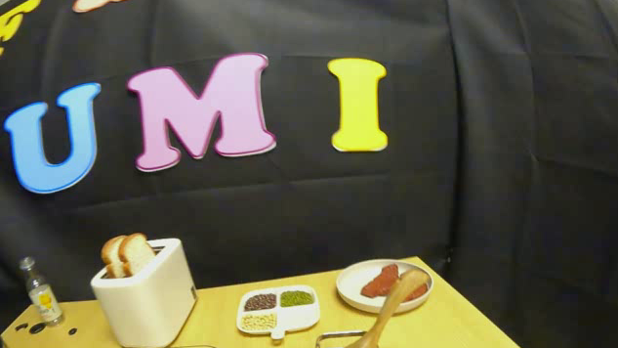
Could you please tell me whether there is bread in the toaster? Yes, slices of bread are sticking out of the top of the toaster.
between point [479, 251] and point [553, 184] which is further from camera Point [479, 251]
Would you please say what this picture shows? A light wooden table holds several kitchen items and foods in front of a black cloth backdrop decorated with colourful letters.
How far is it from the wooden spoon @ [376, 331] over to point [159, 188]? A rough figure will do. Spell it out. Sixty-three centimetres
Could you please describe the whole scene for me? A yellowish wooden table stands before a dark, creased fabric backdrop with blue, pink and yellow letters on it. On the table are a small clear bottle, a white toaster, a white divided dish with dark, green and pale yellow contents, and a round plate of reddish-brown food. A wooden utensil is partly in view at the bottom of the picture.
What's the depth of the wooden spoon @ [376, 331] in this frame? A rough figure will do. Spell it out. Thirty centimetres
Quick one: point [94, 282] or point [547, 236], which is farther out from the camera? Point [547, 236]
